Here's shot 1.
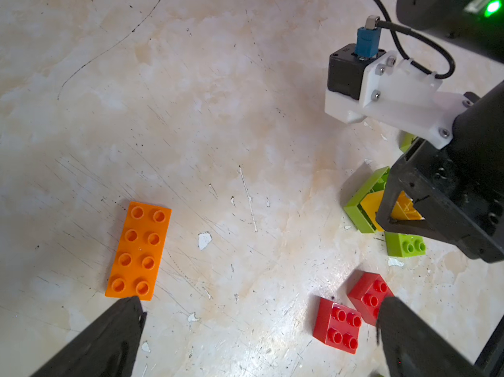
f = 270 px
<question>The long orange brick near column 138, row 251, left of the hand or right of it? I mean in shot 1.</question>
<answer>Left.</answer>
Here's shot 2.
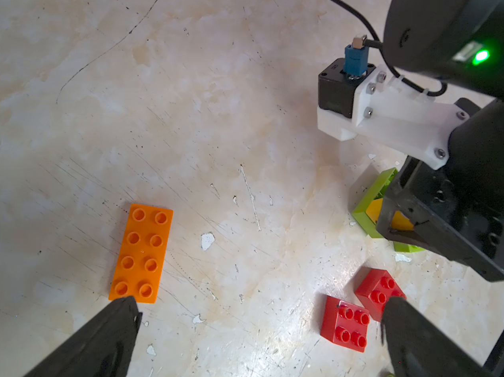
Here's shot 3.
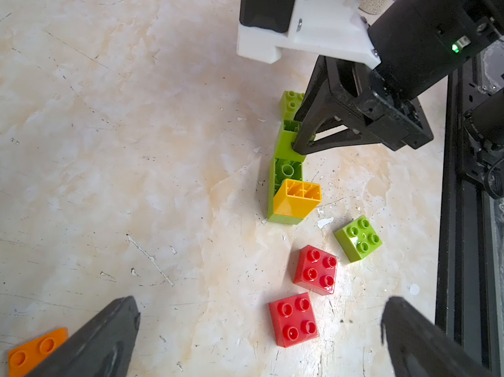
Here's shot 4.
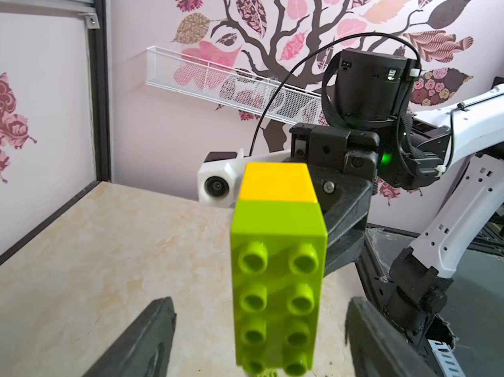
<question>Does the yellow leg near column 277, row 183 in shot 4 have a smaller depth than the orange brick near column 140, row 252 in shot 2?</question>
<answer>Yep.</answer>
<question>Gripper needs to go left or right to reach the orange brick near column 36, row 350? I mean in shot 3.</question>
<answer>Left.</answer>
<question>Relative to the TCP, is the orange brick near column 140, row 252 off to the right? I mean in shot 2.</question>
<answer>Nope.</answer>
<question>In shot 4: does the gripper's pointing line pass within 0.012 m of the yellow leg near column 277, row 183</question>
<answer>Nope.</answer>
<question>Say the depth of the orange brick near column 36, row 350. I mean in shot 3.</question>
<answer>Approximately 0.179 m.</answer>
